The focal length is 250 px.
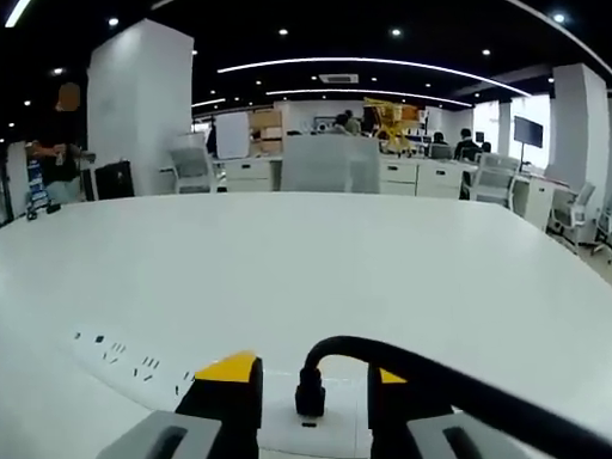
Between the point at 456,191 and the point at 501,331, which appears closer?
the point at 501,331

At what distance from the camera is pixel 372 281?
0.26 m

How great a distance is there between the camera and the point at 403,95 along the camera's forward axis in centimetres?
473.1

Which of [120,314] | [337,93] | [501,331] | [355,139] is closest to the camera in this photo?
[501,331]

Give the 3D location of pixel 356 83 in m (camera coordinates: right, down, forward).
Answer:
(1.057, -3.134, 4.670)

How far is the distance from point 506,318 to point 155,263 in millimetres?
428

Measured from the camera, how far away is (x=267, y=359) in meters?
0.17

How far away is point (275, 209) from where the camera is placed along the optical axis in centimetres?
53.7

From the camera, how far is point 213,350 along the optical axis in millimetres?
171

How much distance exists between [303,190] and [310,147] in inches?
7.99

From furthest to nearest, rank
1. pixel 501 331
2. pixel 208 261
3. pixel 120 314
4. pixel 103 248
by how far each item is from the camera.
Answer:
pixel 103 248, pixel 208 261, pixel 120 314, pixel 501 331

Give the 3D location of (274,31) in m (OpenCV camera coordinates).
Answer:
(-0.518, -3.087, 3.029)

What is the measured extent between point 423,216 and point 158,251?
0.50 meters

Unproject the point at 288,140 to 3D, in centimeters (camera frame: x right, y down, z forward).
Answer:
(-8.1, -41.1, 111.5)

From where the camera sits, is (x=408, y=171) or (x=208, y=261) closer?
(x=208, y=261)

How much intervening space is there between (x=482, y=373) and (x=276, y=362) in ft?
0.51

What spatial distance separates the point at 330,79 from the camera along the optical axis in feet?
14.99

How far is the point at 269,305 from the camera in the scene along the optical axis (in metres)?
0.23

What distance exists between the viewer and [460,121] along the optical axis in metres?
4.78

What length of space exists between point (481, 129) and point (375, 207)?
246.88 inches

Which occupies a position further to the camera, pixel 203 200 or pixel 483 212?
pixel 203 200

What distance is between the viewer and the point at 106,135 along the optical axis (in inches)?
77.37

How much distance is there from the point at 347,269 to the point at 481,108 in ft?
22.29
